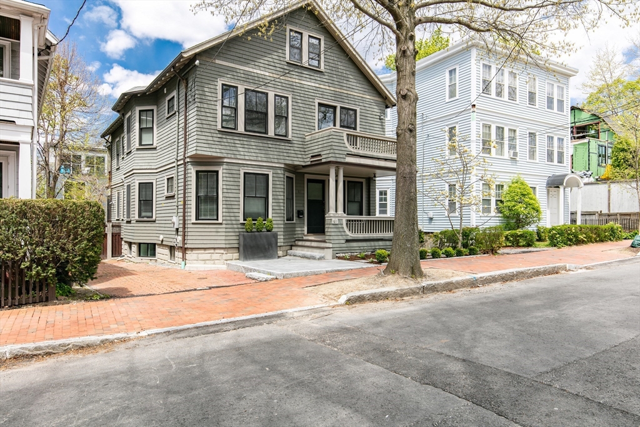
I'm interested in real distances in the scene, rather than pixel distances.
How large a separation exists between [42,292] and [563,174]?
26408mm

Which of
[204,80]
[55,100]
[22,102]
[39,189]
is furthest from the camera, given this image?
[39,189]

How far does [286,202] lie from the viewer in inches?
643

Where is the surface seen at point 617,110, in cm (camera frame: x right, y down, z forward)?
(1611, -558, 2202)

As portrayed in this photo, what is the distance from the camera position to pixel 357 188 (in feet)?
60.9

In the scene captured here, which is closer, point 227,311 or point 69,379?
point 69,379

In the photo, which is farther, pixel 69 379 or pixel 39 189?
pixel 39 189

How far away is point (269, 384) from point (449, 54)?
22.2 m

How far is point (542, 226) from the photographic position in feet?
78.8

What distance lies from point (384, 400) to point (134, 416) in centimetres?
214

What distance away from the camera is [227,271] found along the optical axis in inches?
537

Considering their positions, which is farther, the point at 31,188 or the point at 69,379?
the point at 31,188

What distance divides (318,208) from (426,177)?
8.61 metres

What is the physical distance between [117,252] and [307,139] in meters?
12.1

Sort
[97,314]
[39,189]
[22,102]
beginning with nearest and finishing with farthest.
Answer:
[97,314] < [22,102] < [39,189]

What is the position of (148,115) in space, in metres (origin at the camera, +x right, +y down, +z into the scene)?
(-7.48, -4.28, 17.75)

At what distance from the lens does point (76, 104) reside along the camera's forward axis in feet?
76.5

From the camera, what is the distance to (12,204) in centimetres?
714

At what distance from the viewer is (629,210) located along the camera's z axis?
2817 centimetres

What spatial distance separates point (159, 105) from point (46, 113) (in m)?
9.91

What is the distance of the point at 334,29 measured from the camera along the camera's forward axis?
1688 cm

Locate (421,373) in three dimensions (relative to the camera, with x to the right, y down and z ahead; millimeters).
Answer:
(1054, 1661, 4227)

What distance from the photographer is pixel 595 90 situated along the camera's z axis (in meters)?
23.4
